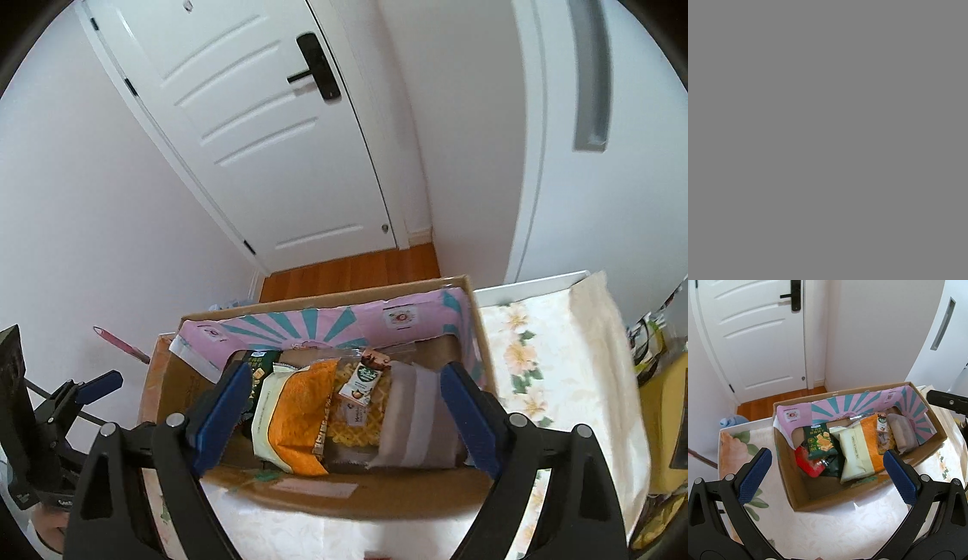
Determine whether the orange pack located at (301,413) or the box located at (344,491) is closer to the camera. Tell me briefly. That would be the box.
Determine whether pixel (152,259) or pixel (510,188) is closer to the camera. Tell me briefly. That would be pixel (510,188).
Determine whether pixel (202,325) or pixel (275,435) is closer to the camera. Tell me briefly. That would be pixel (275,435).
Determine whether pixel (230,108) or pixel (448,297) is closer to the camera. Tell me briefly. That would be pixel (448,297).
